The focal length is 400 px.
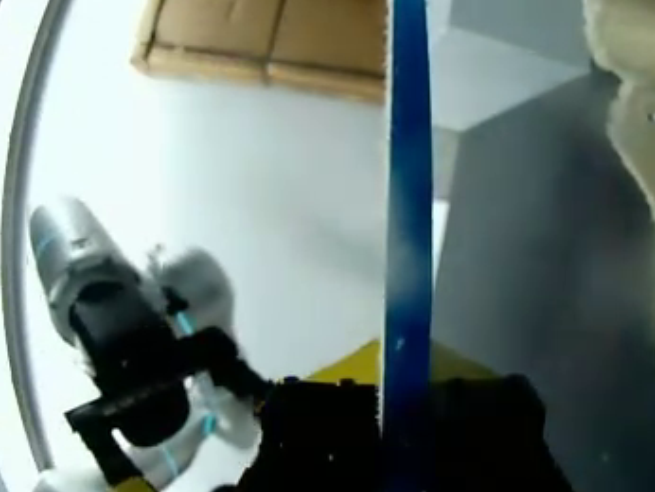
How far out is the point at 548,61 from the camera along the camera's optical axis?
0.939ft

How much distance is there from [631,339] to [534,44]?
9.90 inches

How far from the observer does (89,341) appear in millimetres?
230

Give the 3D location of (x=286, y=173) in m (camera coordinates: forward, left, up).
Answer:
(1.485, 0.156, 0.268)

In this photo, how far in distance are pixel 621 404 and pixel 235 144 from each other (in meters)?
1.48

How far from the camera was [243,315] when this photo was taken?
5.080 ft

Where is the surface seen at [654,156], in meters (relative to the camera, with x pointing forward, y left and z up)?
(0.115, -0.125, 0.032)

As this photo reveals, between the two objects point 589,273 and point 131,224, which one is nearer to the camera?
point 589,273

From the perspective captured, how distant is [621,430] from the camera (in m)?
0.19

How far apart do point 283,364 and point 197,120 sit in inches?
39.83

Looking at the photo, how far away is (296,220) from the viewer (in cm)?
150.1

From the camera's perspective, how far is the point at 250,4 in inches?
51.44

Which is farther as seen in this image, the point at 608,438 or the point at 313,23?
the point at 313,23

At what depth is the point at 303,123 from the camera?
1.46 m

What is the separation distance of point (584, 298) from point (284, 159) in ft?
4.32

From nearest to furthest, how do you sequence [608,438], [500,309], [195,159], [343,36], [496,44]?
[608,438] < [496,44] < [500,309] < [343,36] < [195,159]

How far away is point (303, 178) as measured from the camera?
1484 millimetres
